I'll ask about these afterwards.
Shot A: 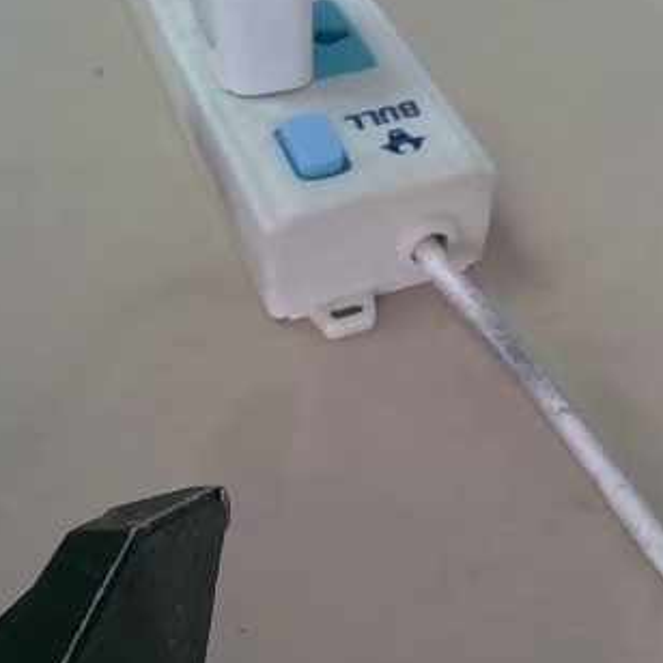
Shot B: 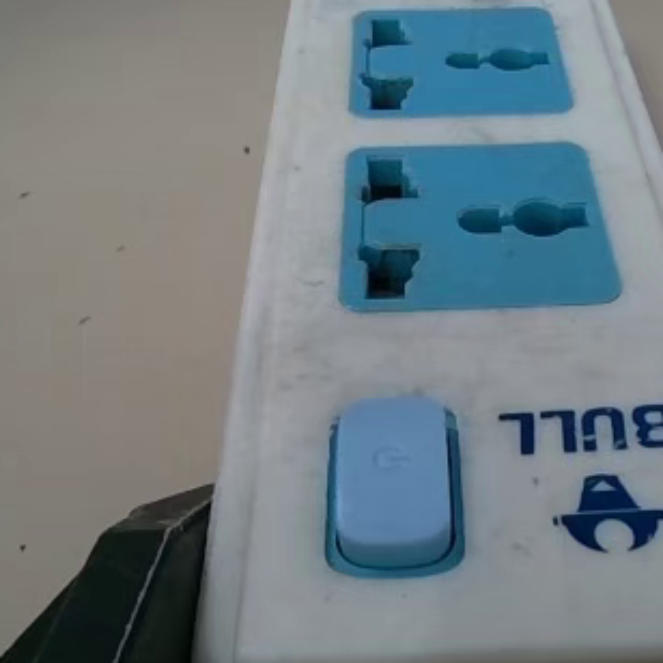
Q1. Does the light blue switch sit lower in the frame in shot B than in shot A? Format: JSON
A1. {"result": "yes"}

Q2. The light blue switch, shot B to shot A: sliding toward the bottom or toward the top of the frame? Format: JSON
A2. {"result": "toward the top"}

